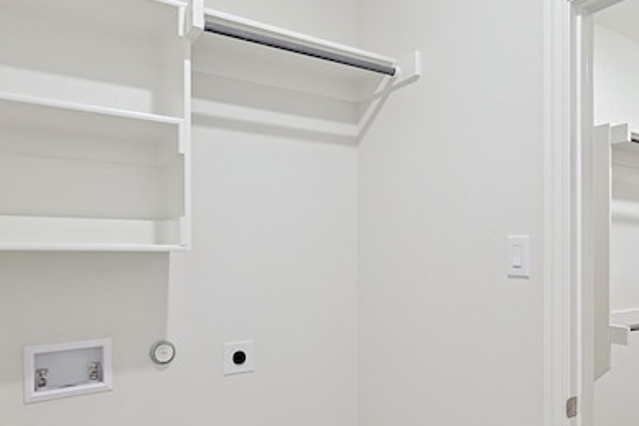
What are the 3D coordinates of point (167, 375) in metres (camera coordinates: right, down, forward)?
(-0.53, 0.57, 1.73)

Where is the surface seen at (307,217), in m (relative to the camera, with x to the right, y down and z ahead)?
(-0.05, 0.03, 2.06)

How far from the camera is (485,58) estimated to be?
1639mm

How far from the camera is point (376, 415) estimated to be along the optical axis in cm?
201

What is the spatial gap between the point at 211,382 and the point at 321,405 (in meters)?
0.49

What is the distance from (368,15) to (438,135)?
2.40 ft

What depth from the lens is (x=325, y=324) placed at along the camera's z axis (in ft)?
6.78

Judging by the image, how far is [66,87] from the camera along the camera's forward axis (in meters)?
1.64

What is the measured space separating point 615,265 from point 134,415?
8.95 feet

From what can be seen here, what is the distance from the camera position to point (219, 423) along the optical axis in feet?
5.95

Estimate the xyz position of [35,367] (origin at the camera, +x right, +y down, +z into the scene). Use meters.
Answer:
(-0.87, 0.48, 1.55)

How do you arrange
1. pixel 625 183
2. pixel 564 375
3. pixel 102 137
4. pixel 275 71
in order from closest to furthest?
1. pixel 564 375
2. pixel 102 137
3. pixel 275 71
4. pixel 625 183

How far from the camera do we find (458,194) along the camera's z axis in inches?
66.9

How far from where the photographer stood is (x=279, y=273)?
6.48 feet

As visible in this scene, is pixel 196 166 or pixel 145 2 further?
pixel 196 166

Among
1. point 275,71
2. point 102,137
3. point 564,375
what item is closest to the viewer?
point 564,375

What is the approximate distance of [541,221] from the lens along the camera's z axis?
4.64 feet

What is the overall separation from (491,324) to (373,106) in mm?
1037

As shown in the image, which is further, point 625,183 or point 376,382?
point 625,183

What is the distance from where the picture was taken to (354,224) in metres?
2.17

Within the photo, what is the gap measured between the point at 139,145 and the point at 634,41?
3060 millimetres

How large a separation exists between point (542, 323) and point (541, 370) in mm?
138

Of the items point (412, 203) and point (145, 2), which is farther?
point (412, 203)
